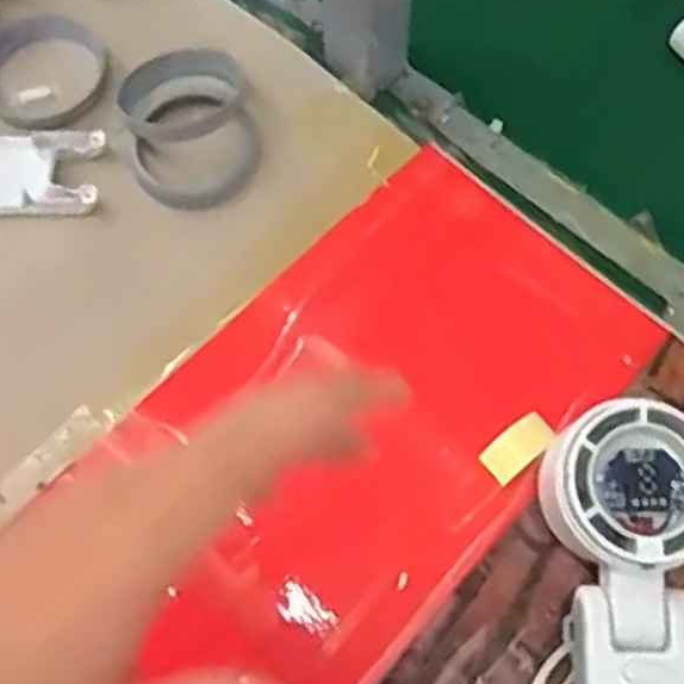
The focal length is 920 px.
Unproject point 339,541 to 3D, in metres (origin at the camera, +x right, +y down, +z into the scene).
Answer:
(-0.001, 0.077, 0.365)

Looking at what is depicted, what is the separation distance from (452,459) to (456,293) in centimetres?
7.3

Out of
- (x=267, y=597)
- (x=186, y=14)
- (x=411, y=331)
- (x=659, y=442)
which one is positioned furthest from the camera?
(x=186, y=14)

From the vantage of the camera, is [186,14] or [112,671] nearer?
[112,671]

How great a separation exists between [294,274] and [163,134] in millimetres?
89

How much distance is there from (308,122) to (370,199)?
4.8 cm

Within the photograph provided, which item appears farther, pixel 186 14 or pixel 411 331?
pixel 186 14

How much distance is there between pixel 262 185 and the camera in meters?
0.423

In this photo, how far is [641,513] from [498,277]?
4.98 inches

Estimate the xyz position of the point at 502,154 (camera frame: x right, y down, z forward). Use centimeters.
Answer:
(7.8, -9.1, 44.0)

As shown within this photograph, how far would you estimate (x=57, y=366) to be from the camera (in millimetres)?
418

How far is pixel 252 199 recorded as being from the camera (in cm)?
42.3

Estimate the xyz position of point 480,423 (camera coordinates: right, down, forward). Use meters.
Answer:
(0.057, 0.033, 0.382)

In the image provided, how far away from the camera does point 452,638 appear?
13.97 inches

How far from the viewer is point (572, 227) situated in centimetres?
42.1

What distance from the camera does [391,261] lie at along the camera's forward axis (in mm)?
407

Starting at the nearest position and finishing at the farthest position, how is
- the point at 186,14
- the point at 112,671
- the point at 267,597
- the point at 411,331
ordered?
the point at 112,671 → the point at 267,597 → the point at 411,331 → the point at 186,14

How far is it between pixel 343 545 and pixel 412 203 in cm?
15.5

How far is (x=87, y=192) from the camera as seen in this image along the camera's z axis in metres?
0.408

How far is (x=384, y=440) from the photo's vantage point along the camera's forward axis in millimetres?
376

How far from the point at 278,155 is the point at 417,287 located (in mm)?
91

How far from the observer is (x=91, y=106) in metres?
0.435

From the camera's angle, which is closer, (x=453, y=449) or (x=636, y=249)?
(x=453, y=449)
